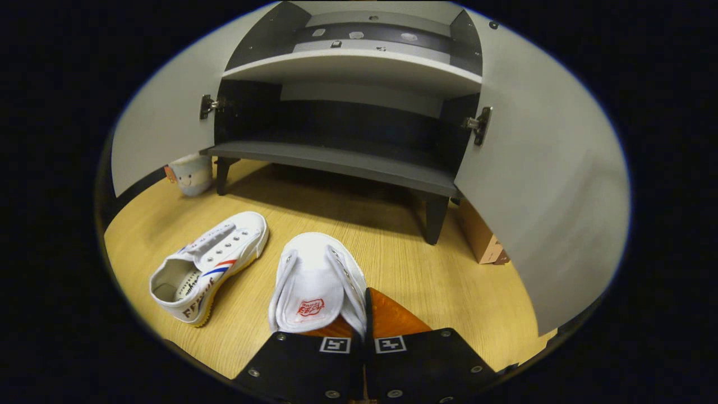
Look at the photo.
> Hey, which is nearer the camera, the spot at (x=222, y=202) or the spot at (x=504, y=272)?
The spot at (x=504, y=272).
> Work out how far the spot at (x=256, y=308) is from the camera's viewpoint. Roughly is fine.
About 143 mm.
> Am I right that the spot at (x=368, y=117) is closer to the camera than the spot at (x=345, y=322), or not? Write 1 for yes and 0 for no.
0
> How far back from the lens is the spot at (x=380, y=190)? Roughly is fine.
About 443 mm.
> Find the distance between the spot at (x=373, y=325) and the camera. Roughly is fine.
About 82 mm.
